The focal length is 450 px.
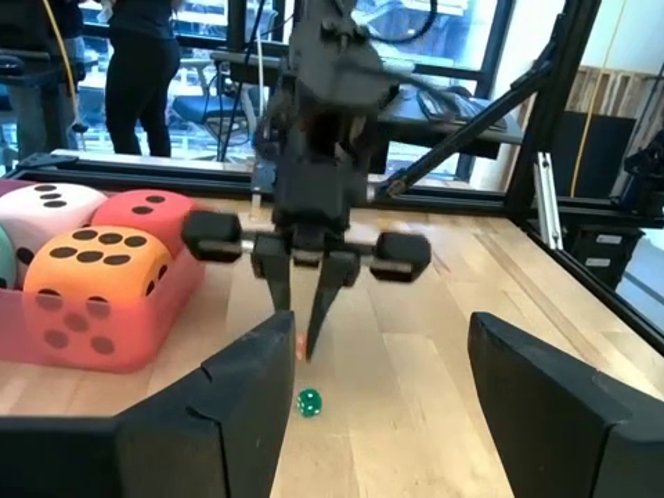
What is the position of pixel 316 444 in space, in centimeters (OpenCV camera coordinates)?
(-1.1, 13.2, 30.0)

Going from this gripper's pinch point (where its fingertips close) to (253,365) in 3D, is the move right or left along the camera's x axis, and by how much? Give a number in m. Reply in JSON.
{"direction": "left", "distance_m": 0.024}

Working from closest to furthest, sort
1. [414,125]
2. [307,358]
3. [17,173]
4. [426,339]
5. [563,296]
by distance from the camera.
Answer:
[307,358]
[426,339]
[563,296]
[17,173]
[414,125]

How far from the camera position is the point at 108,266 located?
311mm

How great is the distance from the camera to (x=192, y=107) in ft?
9.596

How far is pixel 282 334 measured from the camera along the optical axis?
89 millimetres

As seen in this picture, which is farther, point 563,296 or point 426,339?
point 563,296

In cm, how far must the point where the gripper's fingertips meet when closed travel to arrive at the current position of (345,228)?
23.7

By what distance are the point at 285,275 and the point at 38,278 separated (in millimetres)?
170

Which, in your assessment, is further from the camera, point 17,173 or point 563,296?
point 17,173

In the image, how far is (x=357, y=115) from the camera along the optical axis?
1.017 ft

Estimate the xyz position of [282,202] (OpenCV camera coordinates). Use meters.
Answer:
(-0.036, -0.034, 0.331)

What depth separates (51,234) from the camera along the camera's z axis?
14.43 inches

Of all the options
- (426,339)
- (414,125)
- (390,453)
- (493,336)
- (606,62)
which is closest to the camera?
(493,336)

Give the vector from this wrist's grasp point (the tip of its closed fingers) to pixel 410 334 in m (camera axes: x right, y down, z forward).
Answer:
(0.063, 0.061, 0.316)

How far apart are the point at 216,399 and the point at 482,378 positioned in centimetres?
5.9

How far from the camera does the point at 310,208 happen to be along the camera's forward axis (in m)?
0.330

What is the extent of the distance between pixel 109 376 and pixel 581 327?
0.457 meters

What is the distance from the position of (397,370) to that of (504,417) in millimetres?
300

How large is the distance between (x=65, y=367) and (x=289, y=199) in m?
0.206

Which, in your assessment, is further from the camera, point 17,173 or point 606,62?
point 606,62

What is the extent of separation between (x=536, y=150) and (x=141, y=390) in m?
0.647

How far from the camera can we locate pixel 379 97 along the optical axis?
1.005 feet

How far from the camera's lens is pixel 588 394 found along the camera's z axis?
66 mm

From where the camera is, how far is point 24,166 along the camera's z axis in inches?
25.51

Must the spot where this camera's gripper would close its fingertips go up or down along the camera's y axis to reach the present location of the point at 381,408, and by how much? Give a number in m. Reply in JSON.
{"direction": "down", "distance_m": 0.101}

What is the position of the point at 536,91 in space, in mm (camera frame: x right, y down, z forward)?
(301, -231, 654)
